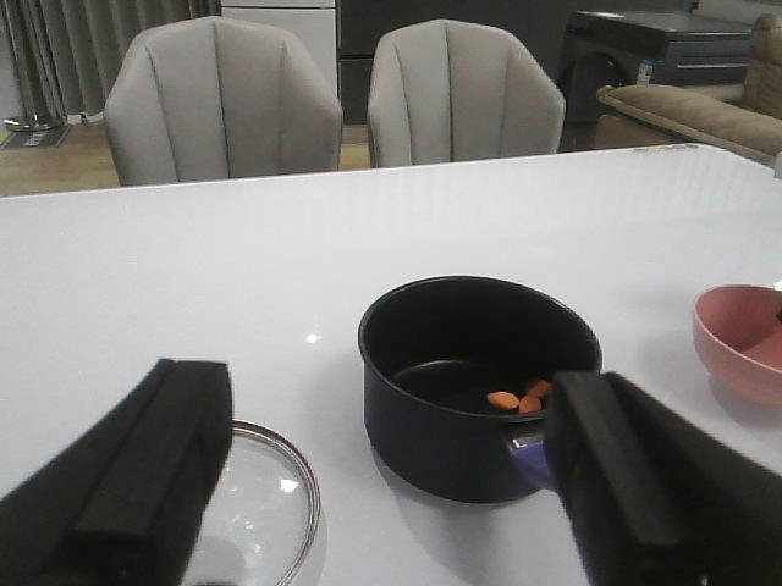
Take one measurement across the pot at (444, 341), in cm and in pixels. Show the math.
Physical size ≈ 16.9 cm
Edge pixels: (419, 487), (507, 282)
Size in pixels = √((507 - 419)² + (487 - 282)²) = 223 px
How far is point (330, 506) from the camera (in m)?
0.403
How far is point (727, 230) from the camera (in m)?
0.805
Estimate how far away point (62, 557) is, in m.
0.068
